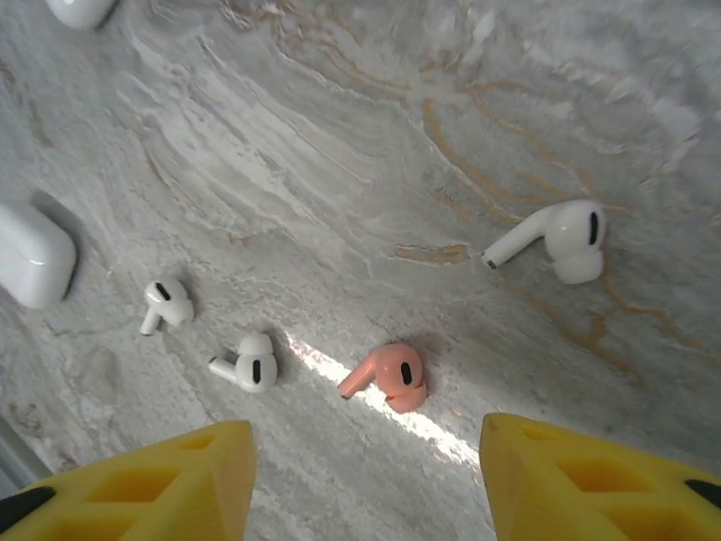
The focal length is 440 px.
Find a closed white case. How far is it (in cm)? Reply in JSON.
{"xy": [32, 255], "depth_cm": 21.1}
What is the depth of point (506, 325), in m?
0.132
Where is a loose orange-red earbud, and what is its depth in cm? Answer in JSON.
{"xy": [389, 375], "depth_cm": 13.4}
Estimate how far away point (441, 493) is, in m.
0.142
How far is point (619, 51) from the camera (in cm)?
11.8
